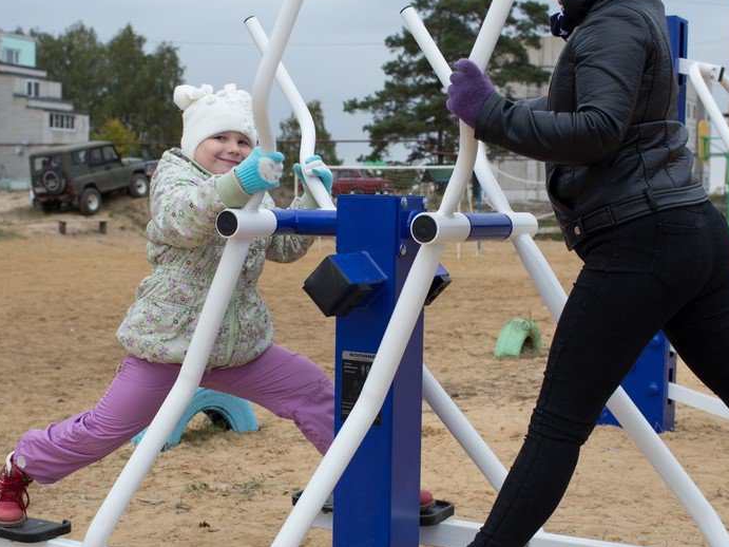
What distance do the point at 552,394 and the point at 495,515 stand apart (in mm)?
287

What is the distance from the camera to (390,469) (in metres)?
2.58

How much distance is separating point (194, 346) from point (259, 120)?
0.61 meters

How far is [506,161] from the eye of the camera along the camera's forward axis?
31.3m

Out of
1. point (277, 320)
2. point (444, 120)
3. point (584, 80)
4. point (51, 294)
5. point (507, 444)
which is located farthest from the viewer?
point (444, 120)

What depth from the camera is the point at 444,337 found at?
28.6 feet

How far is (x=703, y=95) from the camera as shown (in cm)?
450

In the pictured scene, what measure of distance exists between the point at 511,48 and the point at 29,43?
41264mm

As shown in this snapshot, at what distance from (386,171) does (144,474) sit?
1965 centimetres

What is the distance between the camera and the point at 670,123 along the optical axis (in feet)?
7.81

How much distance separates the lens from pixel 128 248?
70.8 ft

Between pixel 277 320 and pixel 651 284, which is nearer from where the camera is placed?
pixel 651 284

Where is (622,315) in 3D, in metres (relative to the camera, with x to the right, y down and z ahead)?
(0.54, 0.09, 2.31)

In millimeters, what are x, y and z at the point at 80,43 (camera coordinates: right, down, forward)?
(-17823, -14429, 70542)

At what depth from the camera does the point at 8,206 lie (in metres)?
28.1

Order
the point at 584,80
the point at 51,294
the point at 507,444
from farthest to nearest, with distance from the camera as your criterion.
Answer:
the point at 51,294 > the point at 507,444 > the point at 584,80

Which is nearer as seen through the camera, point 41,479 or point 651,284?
point 651,284

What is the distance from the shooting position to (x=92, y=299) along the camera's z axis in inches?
451

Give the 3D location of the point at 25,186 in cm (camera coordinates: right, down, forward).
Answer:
(-1136, -292, 3779)

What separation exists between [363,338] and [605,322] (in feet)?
1.95

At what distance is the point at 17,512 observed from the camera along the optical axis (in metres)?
3.15

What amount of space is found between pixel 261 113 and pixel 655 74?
89 centimetres

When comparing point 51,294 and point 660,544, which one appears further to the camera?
point 51,294
